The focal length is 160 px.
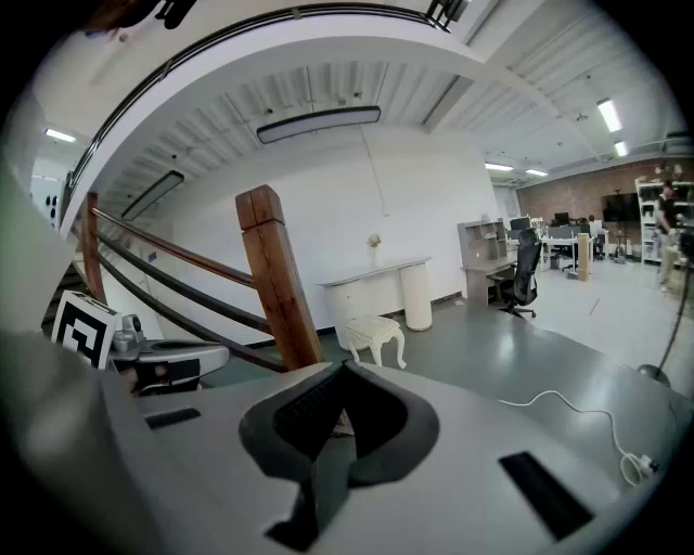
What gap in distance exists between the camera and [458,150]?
174.8 centimetres

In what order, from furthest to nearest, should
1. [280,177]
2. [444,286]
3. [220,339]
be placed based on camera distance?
[444,286]
[280,177]
[220,339]

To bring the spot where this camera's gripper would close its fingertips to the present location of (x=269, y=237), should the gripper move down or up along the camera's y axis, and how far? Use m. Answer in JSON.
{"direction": "up", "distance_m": 0.208}

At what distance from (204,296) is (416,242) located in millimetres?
2078

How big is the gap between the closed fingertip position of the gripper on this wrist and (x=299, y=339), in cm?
58.8

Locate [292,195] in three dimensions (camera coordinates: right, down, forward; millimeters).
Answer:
(-623, -986, 1749)

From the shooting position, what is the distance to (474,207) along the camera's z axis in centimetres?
188.4

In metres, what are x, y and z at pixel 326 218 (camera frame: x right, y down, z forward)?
(-0.214, -0.707, 1.813)

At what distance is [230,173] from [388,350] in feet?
9.110

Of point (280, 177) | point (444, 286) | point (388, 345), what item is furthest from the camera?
point (444, 286)

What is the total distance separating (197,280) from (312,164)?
2128 millimetres

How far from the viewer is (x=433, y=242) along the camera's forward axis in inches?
75.67

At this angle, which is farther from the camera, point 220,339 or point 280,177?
point 280,177

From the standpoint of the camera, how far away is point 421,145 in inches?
67.97

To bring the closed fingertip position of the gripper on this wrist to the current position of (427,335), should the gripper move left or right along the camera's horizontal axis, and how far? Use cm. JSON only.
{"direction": "right", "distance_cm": 81.3}

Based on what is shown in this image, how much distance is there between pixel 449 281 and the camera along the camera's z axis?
2012mm

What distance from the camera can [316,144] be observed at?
5.480ft

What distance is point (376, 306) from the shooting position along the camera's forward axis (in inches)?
78.91

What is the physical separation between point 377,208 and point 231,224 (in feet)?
5.923

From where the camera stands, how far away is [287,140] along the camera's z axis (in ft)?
5.369

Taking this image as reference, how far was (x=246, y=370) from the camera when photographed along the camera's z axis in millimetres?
1507

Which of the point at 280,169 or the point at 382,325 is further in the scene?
the point at 280,169

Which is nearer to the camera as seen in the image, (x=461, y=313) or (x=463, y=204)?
(x=461, y=313)

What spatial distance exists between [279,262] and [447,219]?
2179 mm

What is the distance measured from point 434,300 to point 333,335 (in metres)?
1.395

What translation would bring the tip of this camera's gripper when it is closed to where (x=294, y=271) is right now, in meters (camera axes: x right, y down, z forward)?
(-0.202, -0.087, 0.549)

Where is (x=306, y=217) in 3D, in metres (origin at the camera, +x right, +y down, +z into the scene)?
(-0.451, -0.721, 1.797)
